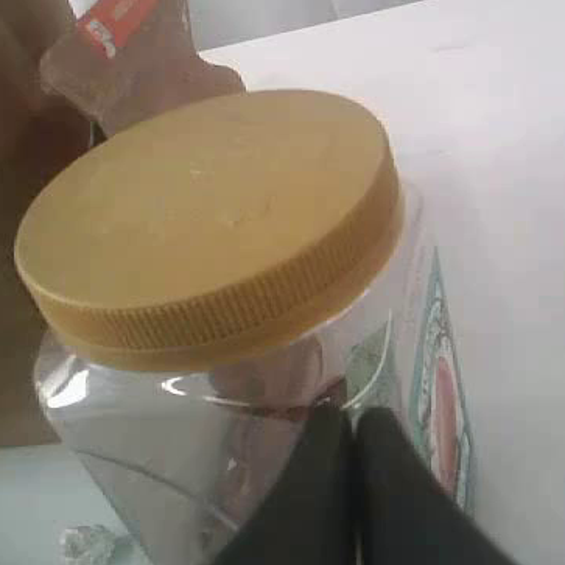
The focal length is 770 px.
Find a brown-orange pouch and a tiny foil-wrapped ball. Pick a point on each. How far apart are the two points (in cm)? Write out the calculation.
Brown-orange pouch: pixel (129, 39), depth ≈ 26.9 cm
Tiny foil-wrapped ball: pixel (84, 550), depth ≈ 31.5 cm
Offset in the image plane ≈ 19.8 cm
Depth offset = 31.5 − 26.9 = 4.6 cm
Distance = √(offset in the image plane² + depth offset²) = √(19.8² + 4.6²) = 20.3 cm
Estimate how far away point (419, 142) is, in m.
0.545
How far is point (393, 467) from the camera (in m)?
0.096
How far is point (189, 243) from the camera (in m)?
0.166
